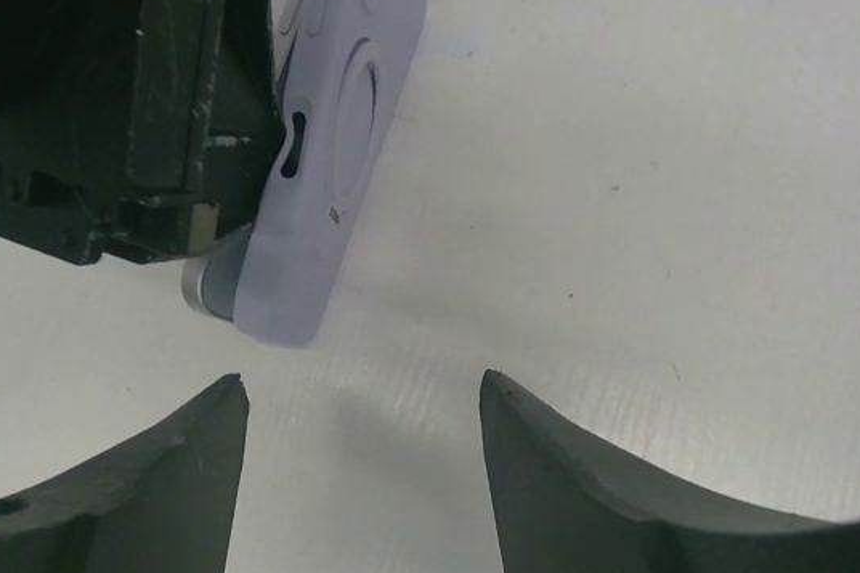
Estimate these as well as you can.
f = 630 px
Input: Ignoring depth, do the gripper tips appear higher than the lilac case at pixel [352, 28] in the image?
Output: No.
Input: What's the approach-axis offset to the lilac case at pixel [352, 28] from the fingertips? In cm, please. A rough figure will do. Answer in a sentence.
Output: Depth-wise, along the approach, the lilac case at pixel [352, 28] lies in front of the fingers by 10cm.
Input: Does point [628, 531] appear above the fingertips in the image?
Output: No.
